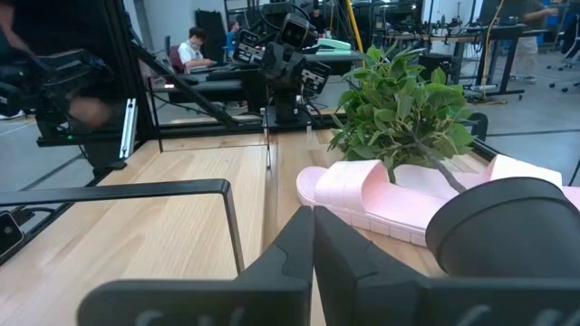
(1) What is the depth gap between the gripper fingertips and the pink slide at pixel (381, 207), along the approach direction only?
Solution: roughly 23.8 cm
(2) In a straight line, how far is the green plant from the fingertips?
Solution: roughly 37.0 cm
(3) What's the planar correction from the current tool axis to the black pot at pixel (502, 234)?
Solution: right by 15.3 cm and down by 7.1 cm
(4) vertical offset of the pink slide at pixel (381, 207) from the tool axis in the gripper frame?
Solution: down by 12.8 cm
